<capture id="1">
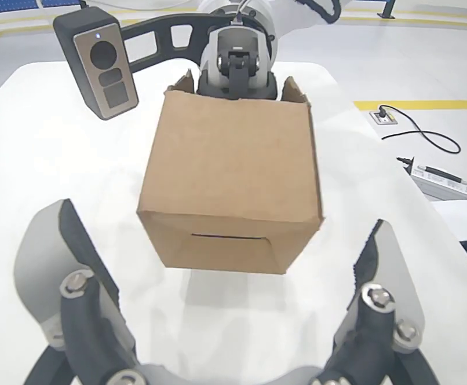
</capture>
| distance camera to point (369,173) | 0.351 m |
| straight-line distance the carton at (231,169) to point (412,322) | 0.088 m |
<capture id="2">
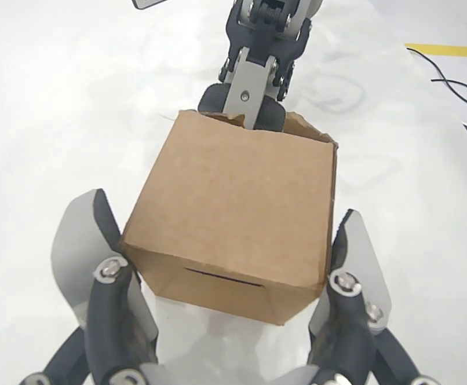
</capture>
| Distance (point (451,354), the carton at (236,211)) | 0.172 m |
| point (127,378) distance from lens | 0.058 m |
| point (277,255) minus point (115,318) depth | 0.028 m |
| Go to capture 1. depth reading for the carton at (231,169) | 0.128 m |
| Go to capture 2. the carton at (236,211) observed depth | 0.108 m |
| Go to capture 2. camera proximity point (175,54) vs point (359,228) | Point (359,228) |
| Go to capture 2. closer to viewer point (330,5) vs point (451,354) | Point (451,354) |
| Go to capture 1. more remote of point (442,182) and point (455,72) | Point (455,72) |
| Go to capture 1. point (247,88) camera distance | 0.158 m |
